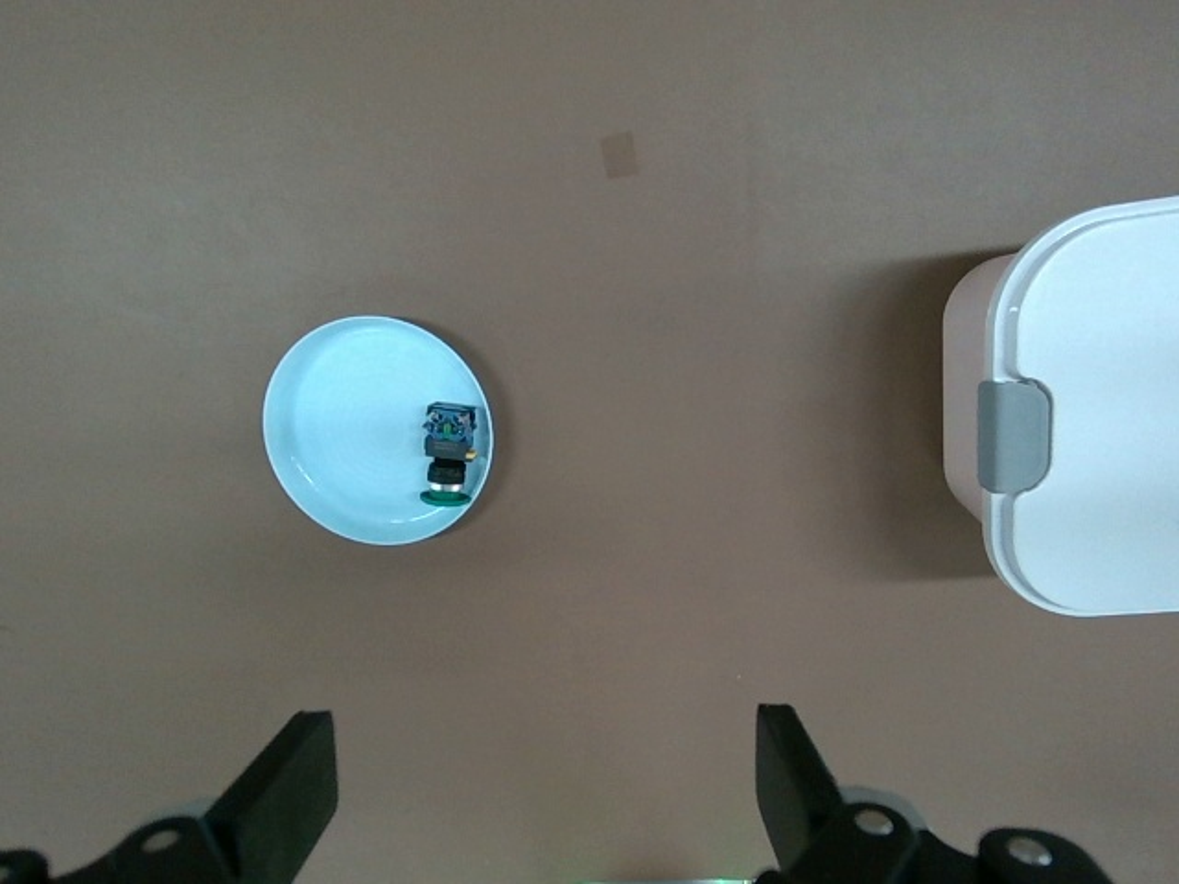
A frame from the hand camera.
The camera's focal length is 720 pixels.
The breadth of the light blue plate at column 341, row 442 is about 7.3 inches.
The distance between the camera and the small blue-and-black component at column 448, row 450 comes out to 21.7 inches.
The distance from the camera to the box at column 1106, row 407 is 15.4 inches.
The distance between the camera and the light blue plate at column 341, row 442 comes out to 23.0 inches.
